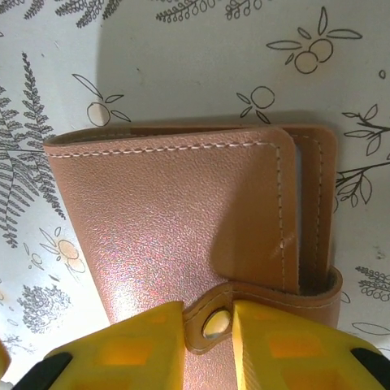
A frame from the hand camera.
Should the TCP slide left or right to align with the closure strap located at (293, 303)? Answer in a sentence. To grasp the closure strap located at (293, 303), the jaws have to slide right.
